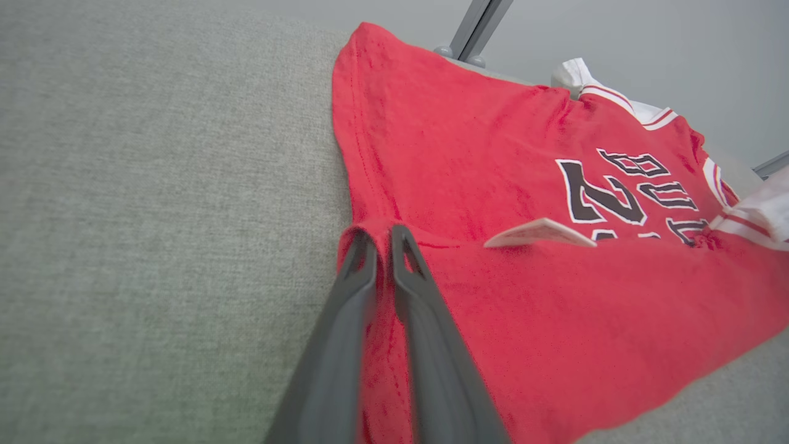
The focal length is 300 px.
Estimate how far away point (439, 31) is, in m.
0.51
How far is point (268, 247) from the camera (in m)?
0.12
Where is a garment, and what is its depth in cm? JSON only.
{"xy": [598, 324], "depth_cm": 13.5}
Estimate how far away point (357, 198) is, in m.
0.13
